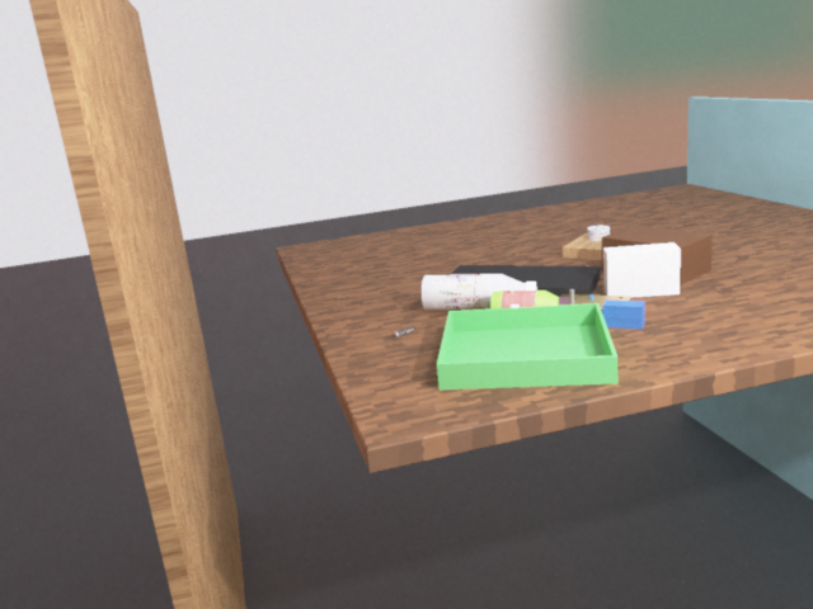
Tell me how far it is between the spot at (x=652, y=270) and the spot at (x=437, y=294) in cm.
33.2 cm
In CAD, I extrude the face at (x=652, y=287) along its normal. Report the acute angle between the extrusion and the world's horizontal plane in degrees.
0 deg
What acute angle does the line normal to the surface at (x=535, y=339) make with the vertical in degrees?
0 deg
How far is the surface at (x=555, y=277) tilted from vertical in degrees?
90 deg
